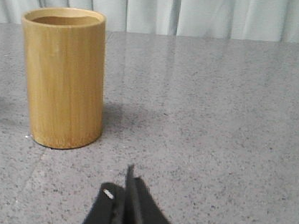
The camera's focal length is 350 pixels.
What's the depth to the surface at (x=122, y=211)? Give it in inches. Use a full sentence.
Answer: The surface at (x=122, y=211) has a depth from the camera of 3.7 inches.
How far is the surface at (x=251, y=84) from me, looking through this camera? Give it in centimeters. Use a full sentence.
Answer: The camera is separated from the surface at (x=251, y=84) by 55.4 centimeters.
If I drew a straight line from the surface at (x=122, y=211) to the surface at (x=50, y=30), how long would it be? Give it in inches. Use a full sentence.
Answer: The segment joining the surface at (x=122, y=211) and the surface at (x=50, y=30) has a length of 9.6 inches.
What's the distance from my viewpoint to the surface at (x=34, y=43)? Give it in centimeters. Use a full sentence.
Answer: The estimated depth of the surface at (x=34, y=43) from the camera is 31.3 centimeters.
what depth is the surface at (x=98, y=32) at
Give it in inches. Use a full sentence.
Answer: Looking through the camera, the surface at (x=98, y=32) is about 12.9 inches away.
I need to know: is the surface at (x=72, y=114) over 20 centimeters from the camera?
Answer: Yes
